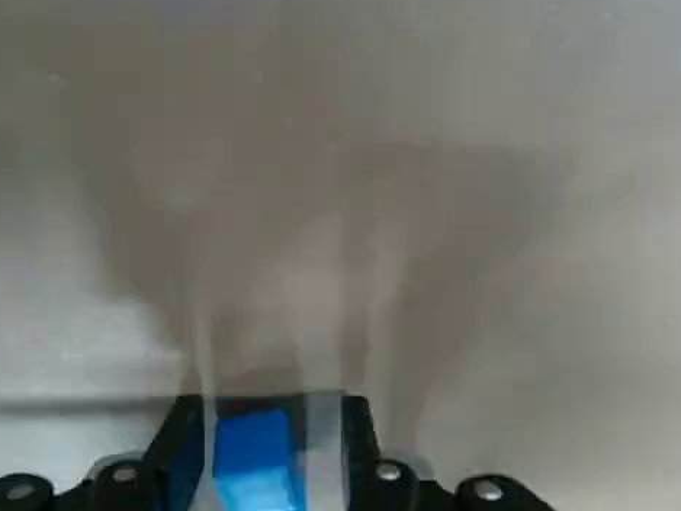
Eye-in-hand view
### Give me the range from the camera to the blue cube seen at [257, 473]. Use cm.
12.7 cm

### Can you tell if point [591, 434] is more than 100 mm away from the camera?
Yes

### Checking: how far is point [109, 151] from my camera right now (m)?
0.117 m

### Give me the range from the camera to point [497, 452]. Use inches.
6.9 in

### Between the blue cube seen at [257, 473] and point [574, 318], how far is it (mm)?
92 mm

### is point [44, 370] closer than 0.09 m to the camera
No

